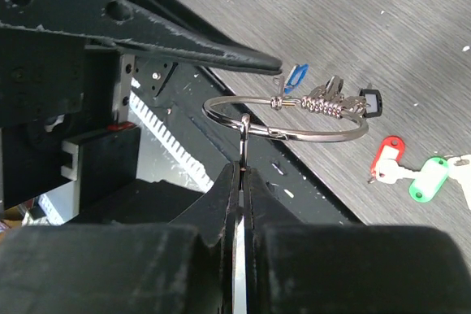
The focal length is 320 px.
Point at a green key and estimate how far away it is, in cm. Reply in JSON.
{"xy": [423, 188], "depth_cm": 30.9}
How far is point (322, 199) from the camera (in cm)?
36.7
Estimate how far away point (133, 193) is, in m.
0.190
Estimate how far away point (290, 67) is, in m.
0.359
